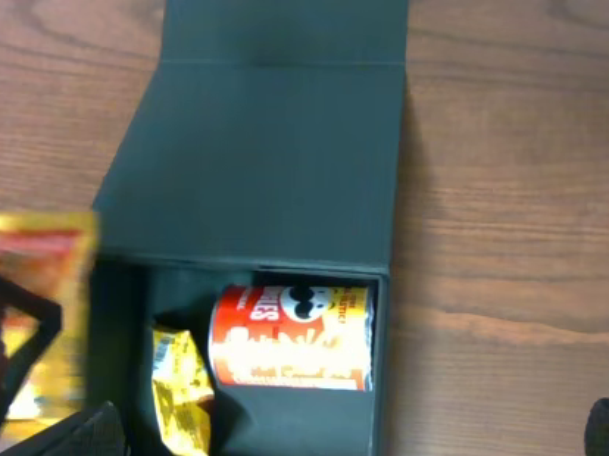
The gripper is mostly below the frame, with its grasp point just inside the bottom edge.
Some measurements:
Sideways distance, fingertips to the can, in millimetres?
left by 36 millimeters
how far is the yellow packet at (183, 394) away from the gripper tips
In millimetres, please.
about 281 millimeters
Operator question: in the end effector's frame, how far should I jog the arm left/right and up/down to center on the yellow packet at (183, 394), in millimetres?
left by 120 millimeters, down by 158 millimeters
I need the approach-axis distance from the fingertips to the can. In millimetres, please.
about 176 millimeters
